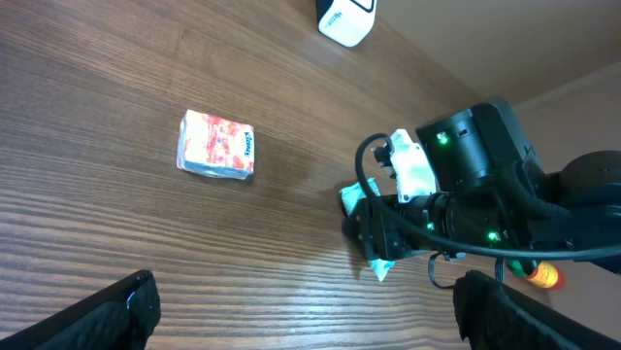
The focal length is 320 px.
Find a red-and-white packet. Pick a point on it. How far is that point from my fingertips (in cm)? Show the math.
Where the fingertips would meet: at (308, 287), depth ≈ 9.5 cm
Red-and-white packet: at (216, 140), depth ≈ 30.6 cm
Forward = object depth − fingertip depth = 30.6 − 9.5 = 21.1 cm
Right of the fingertips ≈ -9.1 cm
Down from the fingertips ≈ -6.8 cm
Total distance = √(forward² + right² + down²) = √(21.1² + (-9.1)² + (-6.8)²) = 24.0 cm
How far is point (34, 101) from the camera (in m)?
0.25
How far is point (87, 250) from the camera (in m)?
0.24
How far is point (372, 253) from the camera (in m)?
0.33
